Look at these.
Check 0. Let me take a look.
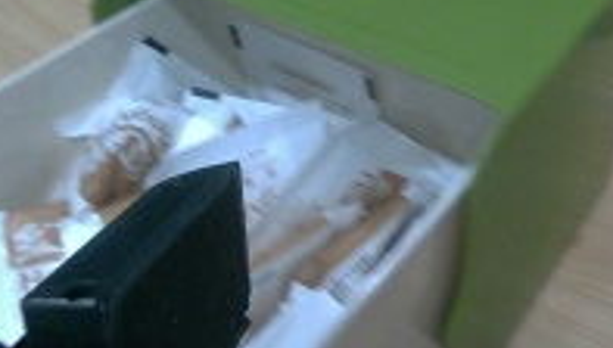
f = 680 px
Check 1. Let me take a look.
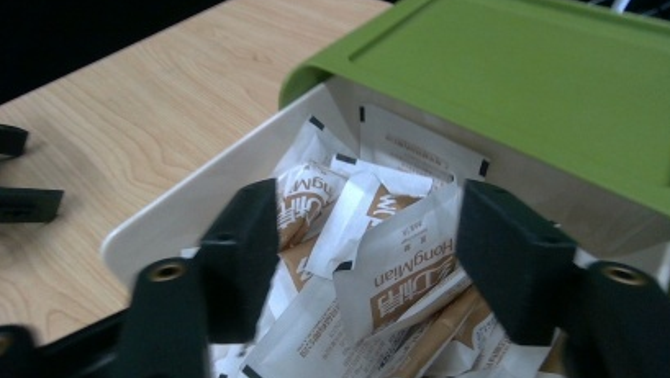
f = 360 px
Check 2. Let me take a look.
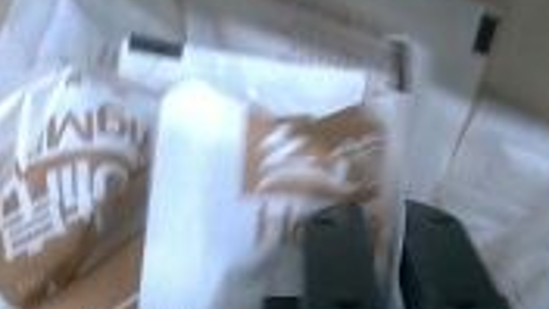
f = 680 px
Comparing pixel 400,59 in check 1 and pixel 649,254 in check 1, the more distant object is pixel 400,59 in check 1.
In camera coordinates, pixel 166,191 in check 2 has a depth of 9 cm.
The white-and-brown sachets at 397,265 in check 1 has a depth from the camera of 12 cm.
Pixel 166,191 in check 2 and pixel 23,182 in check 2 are 3 cm apart.
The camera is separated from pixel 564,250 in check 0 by 27 cm.
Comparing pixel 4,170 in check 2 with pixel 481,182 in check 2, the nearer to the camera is pixel 4,170 in check 2.
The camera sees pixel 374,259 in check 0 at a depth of 19 cm.
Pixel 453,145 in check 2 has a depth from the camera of 14 cm.
